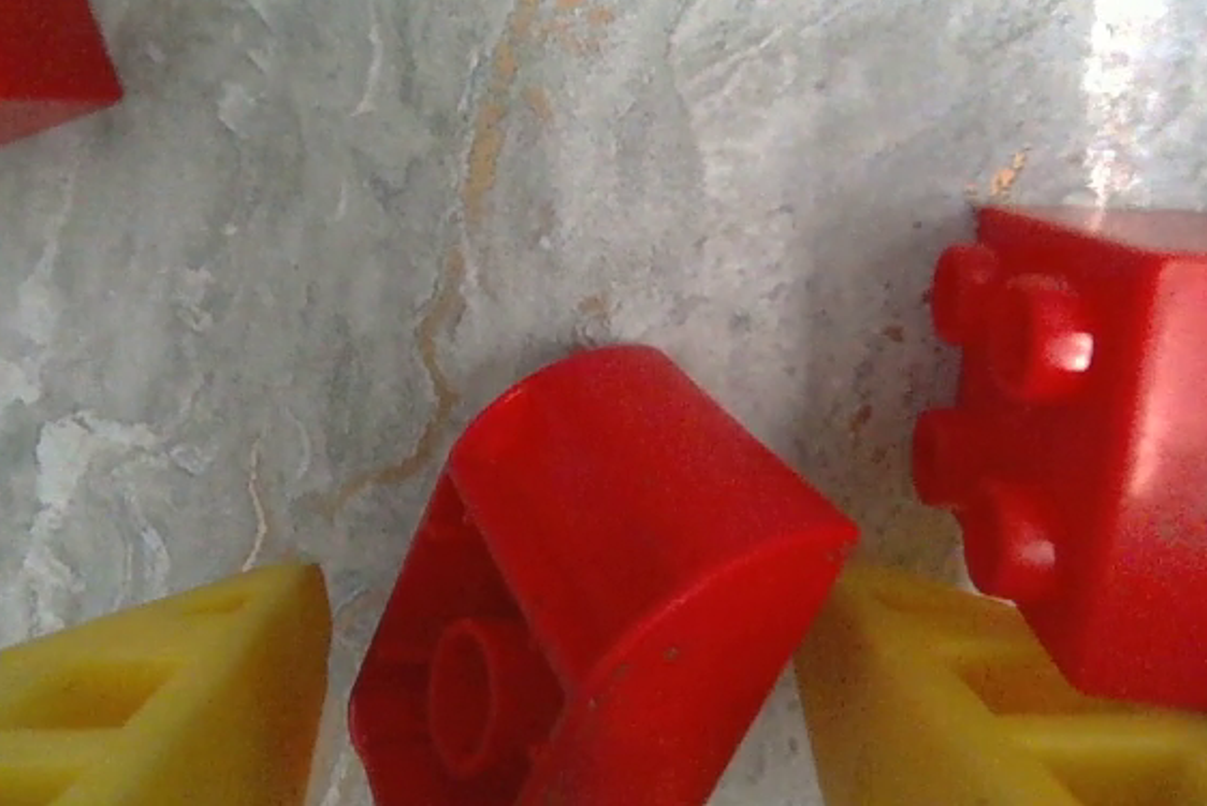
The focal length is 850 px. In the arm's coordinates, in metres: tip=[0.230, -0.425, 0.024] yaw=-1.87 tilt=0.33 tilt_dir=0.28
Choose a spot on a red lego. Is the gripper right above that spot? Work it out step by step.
Red lego: at (617, 570)
Going straight down, the gripper lands at: (557, 608)
Offset right in the picture ≈ 0.009 m
Offset up in the picture ≈ 0.019 m
Picture right, in the arm's axes = (cos(yaw), sin(yaw)) = (cos(-1.87), sin(-1.87)) = (-0.295, -0.956)
Picture up, in the arm's axes = (-sin(yaw), cos(yaw)) = (0.956, -0.295)
Move = offset right × picture right + offset up × picture up = 0.009 × (-0.295, -0.956) + 0.019 × (0.956, -0.295) = (0.016, -0.014) m
Goal = tip + move = (0.230, -0.425) + (0.016, -0.014) = (0.246, -0.439) m
Distance to move = √(0.016² + (-0.014)²) = 0.021 m
Lined up (within 0.02 m)? 0.021 ≥ 0.02, so no
